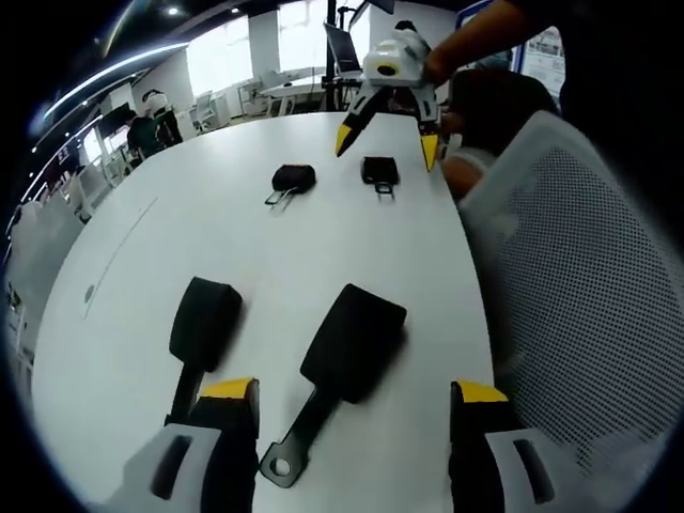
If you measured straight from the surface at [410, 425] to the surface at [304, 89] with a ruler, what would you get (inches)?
82.5 in
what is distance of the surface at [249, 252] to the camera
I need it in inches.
8.8 in
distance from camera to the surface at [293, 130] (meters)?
0.458 m
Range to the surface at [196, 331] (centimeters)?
14.3 cm
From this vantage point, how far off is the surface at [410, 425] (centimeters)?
13.0 cm
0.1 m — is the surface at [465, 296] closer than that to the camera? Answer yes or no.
no
